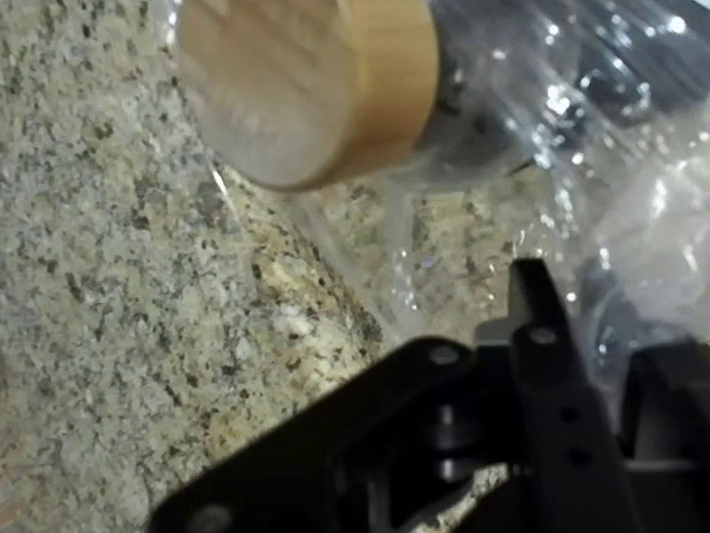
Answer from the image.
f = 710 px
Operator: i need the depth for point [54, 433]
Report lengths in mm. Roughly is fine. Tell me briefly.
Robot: 543 mm, roughly.
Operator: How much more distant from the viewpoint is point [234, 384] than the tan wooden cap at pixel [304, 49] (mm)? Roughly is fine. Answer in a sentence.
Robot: I'd say 254 mm.
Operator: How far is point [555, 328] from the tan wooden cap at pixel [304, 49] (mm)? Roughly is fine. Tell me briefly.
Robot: Around 68 mm, point to point.
